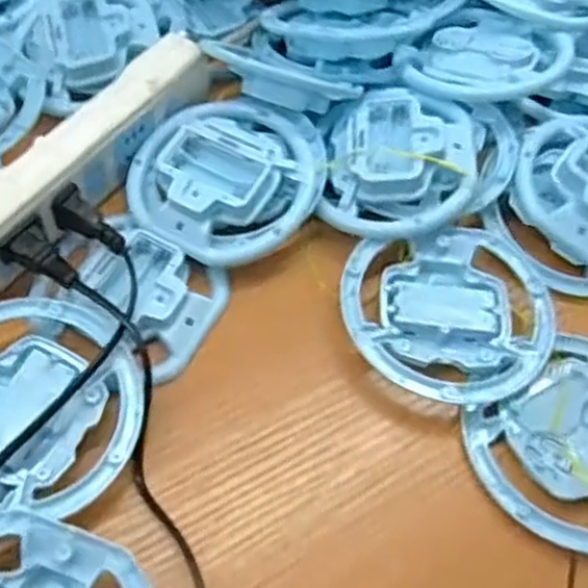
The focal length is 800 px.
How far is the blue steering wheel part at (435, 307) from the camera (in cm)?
40.7
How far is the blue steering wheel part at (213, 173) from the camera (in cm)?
44.5
